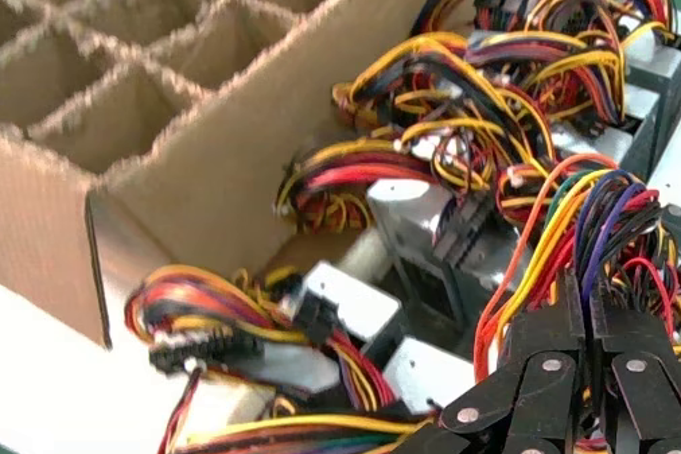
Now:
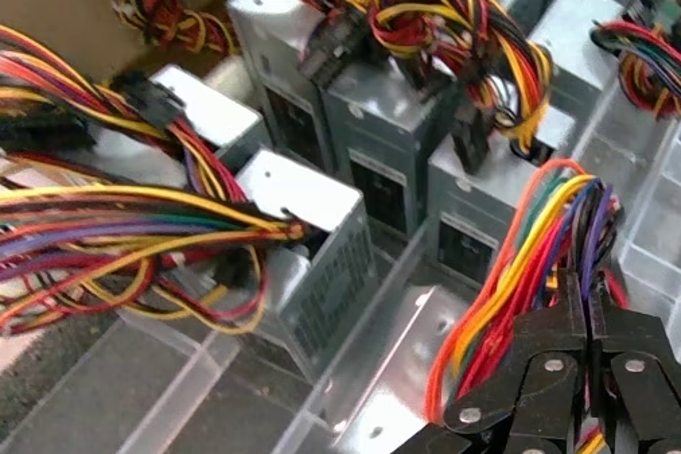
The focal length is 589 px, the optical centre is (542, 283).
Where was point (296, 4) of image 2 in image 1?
[426, 188]
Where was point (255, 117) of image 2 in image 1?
[395, 306]
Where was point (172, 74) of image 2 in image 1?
[322, 270]
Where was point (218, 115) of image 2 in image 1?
[363, 308]
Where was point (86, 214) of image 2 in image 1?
[261, 451]
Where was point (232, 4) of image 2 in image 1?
[370, 193]
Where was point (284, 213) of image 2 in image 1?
[428, 404]
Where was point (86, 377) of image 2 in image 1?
out of view
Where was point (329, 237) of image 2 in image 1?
hidden
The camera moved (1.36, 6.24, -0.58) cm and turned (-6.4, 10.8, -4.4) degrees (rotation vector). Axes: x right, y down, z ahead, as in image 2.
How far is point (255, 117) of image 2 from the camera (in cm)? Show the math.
Same point in image 1: (395, 306)
Lens distortion: small
Corrected for the turn = (395, 306) rotated by (6.4, -10.8, 4.4) degrees = (270, 223)
Shift in y = 223 − 117 = 106 px
Pixels from centre = 223 − 283 = -60 px
Depth = (focal length × move down − pixels from centre × move ahead) / shift = (589 × 6.24 − (-60) × (-0.58)) / 106 = (3675.36 − 34.8) / 106 = 3640.56 / 106 = 34.3 cm
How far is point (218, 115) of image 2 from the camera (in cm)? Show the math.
Same point in image 1: (363, 308)
Lens distortion: small
Corrected for the turn = (363, 308) rotated by (6.4, -10.8, 4.4) degrees = (233, 222)
Shift in y = 222 − 115 = 107 px
Pixels from centre = 222 − 283 = -61 px
Depth = (focal length × move down − pixels from centre × move ahead) / shift = (589 × 6.24 − (-61) × (-0.58)) / 107 = (3675.36 − 35.38) / 107 = 3639.98 / 107 = 34.0 cm
